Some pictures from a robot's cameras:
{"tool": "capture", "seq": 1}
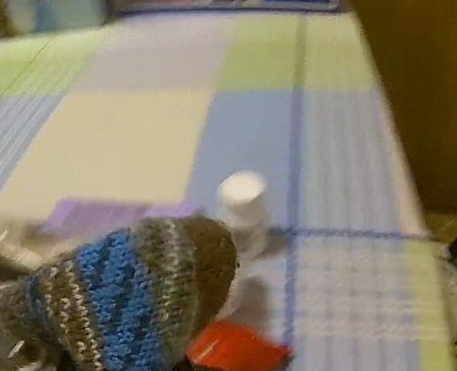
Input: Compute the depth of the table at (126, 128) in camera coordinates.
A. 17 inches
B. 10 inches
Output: A.
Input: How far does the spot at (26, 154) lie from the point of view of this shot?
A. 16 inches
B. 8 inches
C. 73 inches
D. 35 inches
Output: A.
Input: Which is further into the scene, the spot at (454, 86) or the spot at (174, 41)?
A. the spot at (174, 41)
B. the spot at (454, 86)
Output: B.
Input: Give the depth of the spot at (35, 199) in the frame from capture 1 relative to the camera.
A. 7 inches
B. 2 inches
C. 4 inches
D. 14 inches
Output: D.
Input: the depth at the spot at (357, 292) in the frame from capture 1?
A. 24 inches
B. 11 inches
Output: B.
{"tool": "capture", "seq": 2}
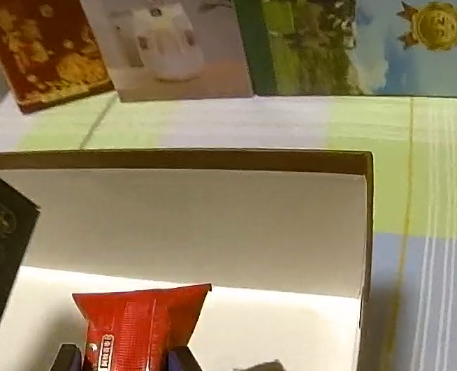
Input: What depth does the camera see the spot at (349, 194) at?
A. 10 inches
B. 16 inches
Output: A.
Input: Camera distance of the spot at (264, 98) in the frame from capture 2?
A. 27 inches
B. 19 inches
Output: B.
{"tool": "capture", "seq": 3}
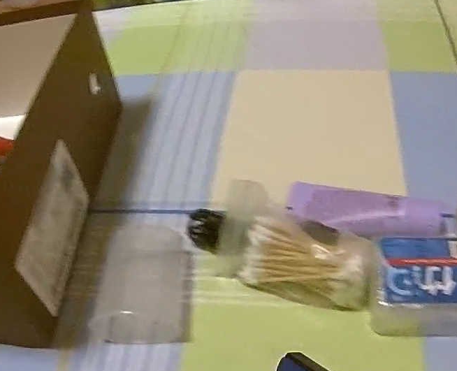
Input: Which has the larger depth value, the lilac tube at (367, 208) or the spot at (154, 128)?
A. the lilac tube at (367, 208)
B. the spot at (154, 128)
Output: B.
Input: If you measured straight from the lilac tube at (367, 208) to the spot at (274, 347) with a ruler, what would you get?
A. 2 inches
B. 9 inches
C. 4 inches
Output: C.
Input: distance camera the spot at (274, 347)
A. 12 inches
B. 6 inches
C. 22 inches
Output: A.
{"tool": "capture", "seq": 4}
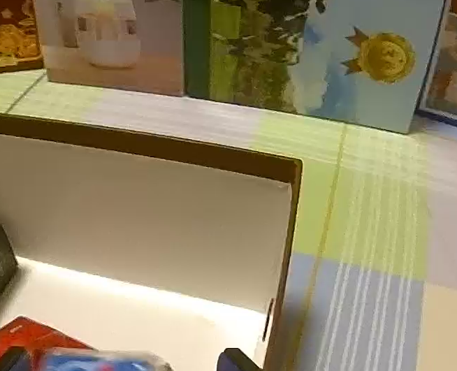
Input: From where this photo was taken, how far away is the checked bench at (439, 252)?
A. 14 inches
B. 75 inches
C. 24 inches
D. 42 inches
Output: A.
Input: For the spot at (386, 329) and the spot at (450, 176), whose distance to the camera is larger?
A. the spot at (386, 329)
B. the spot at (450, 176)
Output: B.
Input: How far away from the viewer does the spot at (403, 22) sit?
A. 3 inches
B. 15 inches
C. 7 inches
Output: B.
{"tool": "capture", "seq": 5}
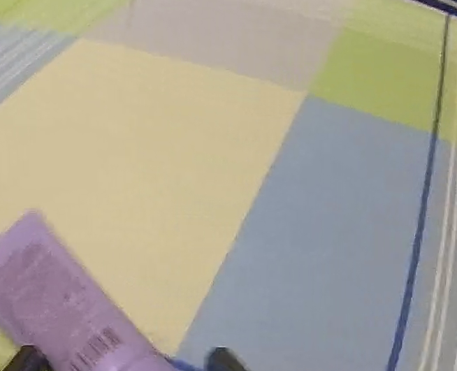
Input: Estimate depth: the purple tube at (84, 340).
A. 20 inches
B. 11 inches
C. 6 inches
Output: C.
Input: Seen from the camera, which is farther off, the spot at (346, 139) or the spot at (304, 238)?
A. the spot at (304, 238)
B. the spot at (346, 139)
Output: B.
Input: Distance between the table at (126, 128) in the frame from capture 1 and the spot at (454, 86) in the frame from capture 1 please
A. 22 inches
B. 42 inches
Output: A.
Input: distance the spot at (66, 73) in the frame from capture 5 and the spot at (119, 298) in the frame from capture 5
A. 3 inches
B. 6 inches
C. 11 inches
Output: B.
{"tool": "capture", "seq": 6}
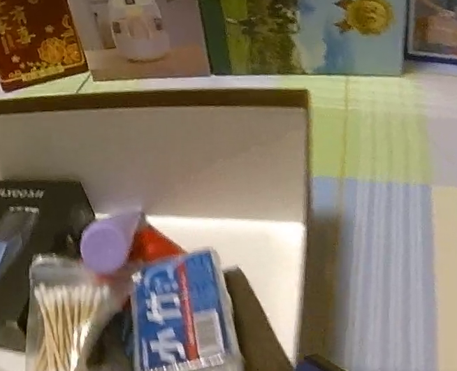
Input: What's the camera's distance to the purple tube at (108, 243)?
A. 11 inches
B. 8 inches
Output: A.
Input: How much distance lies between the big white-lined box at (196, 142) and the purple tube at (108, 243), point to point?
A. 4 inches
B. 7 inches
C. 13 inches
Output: A.
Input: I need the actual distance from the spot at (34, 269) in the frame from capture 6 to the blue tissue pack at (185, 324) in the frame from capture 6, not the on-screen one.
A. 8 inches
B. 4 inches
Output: B.
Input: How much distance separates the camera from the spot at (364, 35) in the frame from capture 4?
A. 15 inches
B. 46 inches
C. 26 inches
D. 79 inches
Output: A.
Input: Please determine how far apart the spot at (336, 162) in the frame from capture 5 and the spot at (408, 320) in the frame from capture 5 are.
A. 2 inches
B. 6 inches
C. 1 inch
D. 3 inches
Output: D.
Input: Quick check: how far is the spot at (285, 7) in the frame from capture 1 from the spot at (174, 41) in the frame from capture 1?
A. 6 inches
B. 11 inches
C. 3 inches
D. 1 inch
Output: A.
